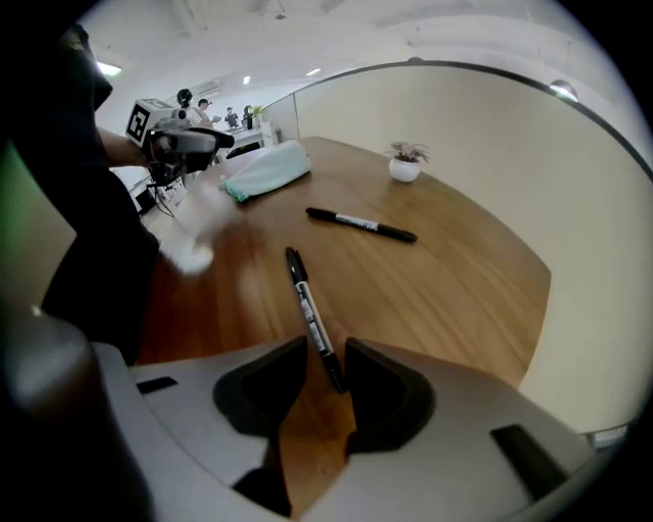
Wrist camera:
For pixel (349, 238) versus pixel (443, 350), the deeper object is pixel (349, 238).
From the lens, pixel (413, 268) is about 0.151 m away.
Measured from the camera, pixel (455, 222) is 0.194 m away.
Of pixel (401, 342) and pixel (236, 299), the one farther from the camera is pixel (236, 299).
